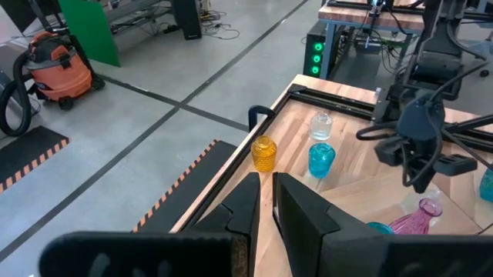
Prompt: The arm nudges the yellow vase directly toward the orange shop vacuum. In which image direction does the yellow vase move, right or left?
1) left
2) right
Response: 1

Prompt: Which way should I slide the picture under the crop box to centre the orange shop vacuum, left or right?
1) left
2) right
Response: 2

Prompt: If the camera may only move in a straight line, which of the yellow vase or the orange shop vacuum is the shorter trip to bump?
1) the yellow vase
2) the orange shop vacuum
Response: 1

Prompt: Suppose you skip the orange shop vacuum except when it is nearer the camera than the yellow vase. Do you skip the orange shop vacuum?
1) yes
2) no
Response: 1

